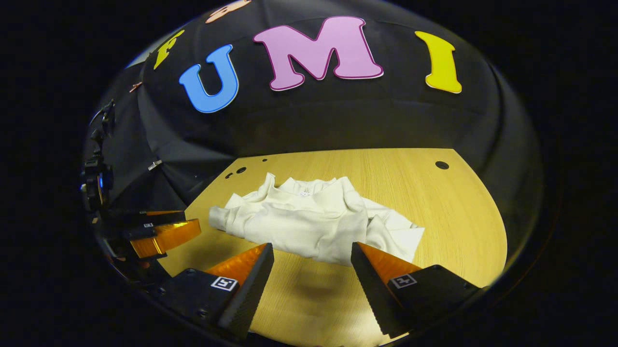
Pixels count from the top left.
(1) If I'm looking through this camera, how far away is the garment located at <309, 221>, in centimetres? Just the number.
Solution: 35.6
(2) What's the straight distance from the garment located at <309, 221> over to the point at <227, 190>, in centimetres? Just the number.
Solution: 41.9
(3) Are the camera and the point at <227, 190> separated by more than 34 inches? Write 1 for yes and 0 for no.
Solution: 0
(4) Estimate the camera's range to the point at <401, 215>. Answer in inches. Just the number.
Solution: 12.0
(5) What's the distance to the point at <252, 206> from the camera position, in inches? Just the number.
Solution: 17.6
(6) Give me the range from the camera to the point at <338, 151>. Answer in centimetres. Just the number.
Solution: 65.7
